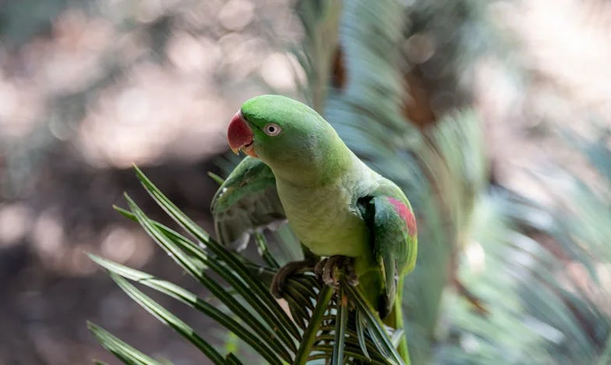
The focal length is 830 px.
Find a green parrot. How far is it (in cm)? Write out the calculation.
Pixel: (317, 200)
Opposite edges: (231, 121), (406, 348)
Apparent size = √((406 − 231)² + (348 − 121)²) = 287 px
Actual size ≈ 19.0 cm
Depth = focal length × actual size ÷ apparent size = 830 × 19.0 ÷ 287 = 54.9 cm
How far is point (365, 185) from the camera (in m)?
0.565
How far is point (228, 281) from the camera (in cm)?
54.8
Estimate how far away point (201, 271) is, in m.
0.552
